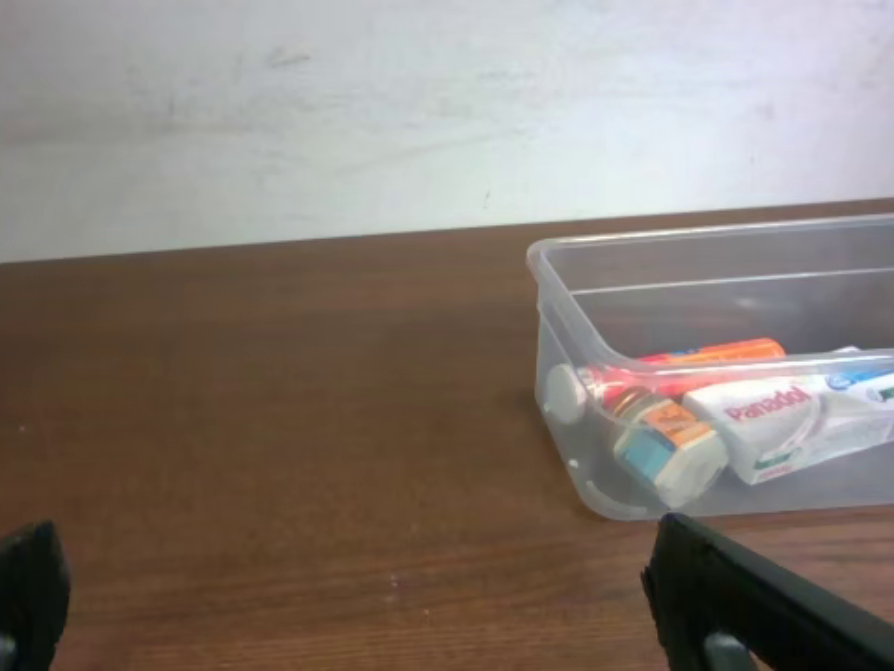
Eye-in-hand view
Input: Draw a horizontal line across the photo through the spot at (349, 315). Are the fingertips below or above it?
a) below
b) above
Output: a
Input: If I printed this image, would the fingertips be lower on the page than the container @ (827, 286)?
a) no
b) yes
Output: b
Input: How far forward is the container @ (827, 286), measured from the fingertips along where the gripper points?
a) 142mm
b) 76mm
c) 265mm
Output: c
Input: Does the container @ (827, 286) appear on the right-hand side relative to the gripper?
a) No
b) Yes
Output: b
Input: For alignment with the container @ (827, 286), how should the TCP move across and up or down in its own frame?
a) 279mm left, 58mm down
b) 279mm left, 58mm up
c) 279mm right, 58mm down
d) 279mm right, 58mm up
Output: c
